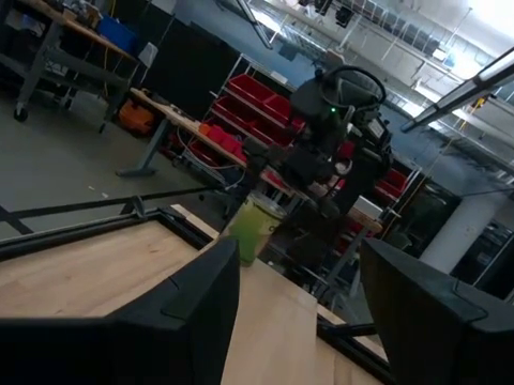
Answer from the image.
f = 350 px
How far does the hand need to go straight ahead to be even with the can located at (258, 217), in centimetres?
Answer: 35.8 cm
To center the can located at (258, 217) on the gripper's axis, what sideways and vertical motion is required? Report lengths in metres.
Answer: 0.034 m to the left, 0.143 m down
